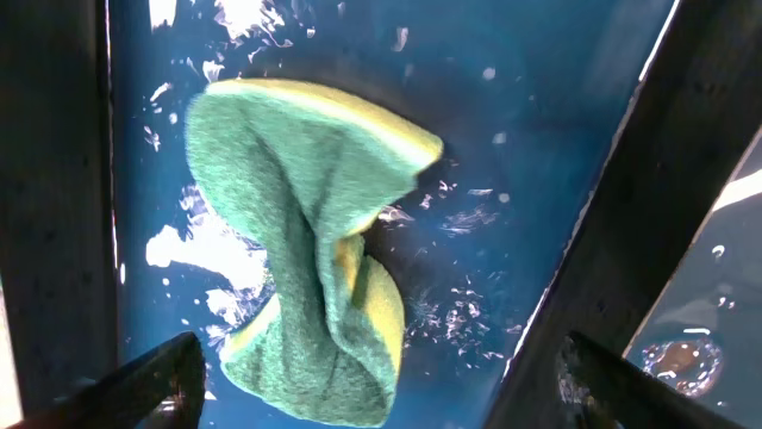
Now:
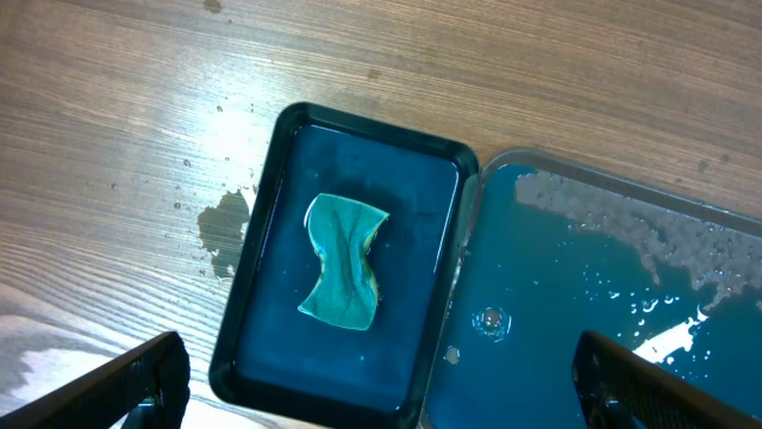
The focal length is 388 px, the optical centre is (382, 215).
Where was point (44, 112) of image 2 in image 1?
out of view
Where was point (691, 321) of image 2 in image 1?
out of view
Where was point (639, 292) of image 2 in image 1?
out of view
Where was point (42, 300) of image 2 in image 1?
out of view
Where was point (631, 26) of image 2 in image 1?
out of view
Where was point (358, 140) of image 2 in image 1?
out of view
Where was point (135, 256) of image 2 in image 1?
out of view
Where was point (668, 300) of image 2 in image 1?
out of view
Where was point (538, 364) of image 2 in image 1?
out of view
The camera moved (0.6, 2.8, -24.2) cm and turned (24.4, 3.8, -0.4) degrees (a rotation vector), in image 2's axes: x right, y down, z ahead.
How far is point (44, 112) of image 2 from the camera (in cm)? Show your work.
Same point in image 1: out of view, so can't triangulate
Estimated depth ≈ 36.6 cm
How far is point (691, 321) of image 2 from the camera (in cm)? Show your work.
Same point in image 1: out of view, so can't triangulate
Estimated depth ≈ 38.4 cm
